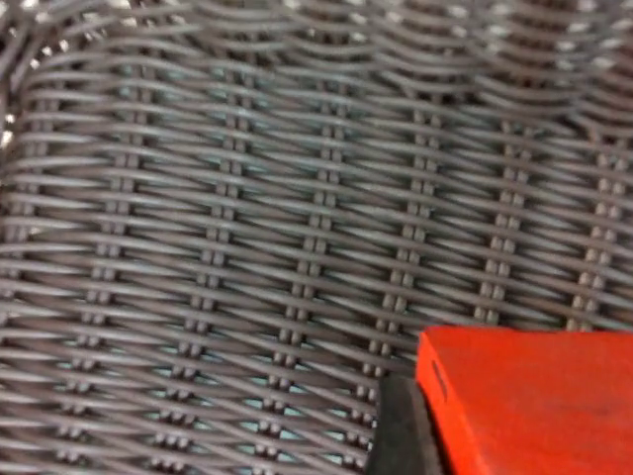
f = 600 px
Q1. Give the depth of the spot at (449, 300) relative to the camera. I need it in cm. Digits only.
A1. 13.9

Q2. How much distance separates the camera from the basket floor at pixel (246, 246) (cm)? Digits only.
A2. 14.2

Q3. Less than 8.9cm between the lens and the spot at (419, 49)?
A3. no

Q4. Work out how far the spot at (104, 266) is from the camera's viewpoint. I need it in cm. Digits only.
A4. 14.2

